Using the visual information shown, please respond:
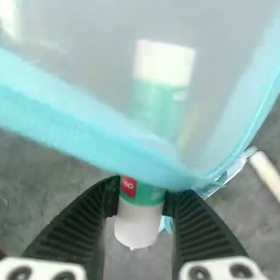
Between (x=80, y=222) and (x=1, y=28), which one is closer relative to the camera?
(x=80, y=222)

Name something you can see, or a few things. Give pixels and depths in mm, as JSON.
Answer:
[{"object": "green tube", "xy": [139, 217], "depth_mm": 121}, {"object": "pouch", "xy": [71, 64], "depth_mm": 199}]

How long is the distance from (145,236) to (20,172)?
0.15 meters

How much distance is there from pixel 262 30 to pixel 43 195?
8.73 inches

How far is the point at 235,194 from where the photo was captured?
23.1 centimetres

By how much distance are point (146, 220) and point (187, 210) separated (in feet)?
0.09

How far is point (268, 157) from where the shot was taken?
0.22 metres

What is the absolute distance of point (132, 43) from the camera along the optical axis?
19.5cm

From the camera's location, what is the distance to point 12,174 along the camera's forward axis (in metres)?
0.23

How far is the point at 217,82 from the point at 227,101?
0.02 meters

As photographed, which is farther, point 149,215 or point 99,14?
point 99,14

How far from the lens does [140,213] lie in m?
0.12

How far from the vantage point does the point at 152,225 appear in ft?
0.41

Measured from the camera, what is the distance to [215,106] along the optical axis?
0.19m

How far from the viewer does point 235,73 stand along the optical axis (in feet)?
0.63

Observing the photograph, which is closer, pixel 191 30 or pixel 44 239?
pixel 44 239

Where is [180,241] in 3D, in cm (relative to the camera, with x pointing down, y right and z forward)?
(3.4, 1.4, 8.7)

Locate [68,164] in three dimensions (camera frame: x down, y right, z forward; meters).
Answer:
(0.021, -0.061, 0.229)
